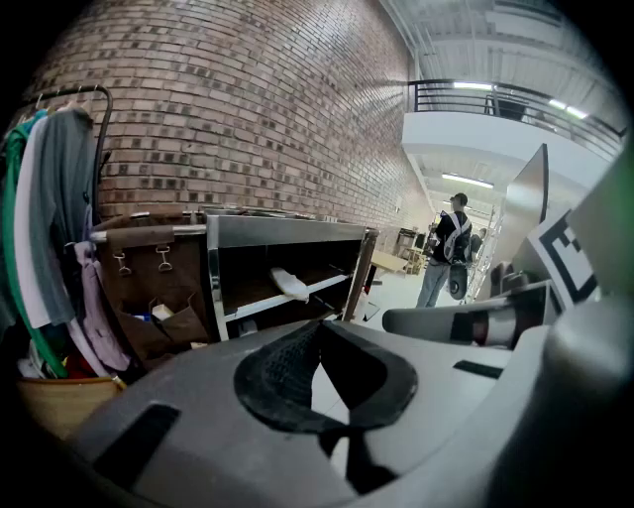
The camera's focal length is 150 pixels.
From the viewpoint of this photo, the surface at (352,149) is 4 feet away.
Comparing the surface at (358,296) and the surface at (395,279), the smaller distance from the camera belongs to the surface at (358,296).
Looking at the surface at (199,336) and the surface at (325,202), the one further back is the surface at (325,202).
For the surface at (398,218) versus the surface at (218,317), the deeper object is the surface at (398,218).
